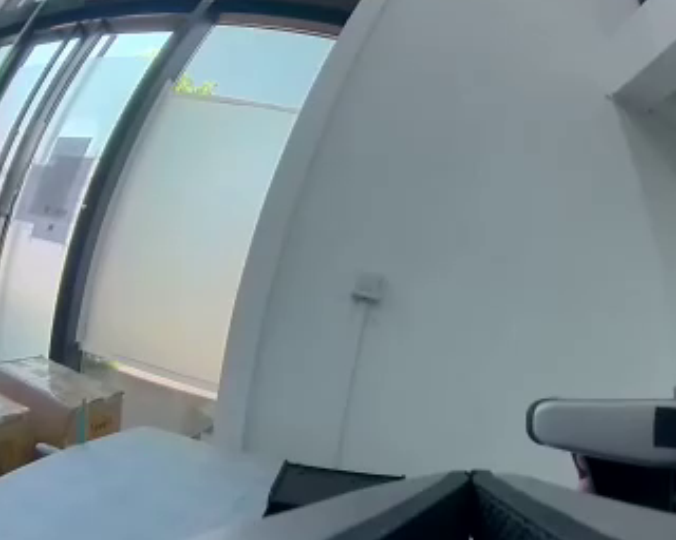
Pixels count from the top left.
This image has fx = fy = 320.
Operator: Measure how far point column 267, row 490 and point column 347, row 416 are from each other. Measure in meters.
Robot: 0.363 m
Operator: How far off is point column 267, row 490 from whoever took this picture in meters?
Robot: I'd say 0.607 m.
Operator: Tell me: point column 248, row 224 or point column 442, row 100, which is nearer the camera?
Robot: Point column 442, row 100 sits closer.
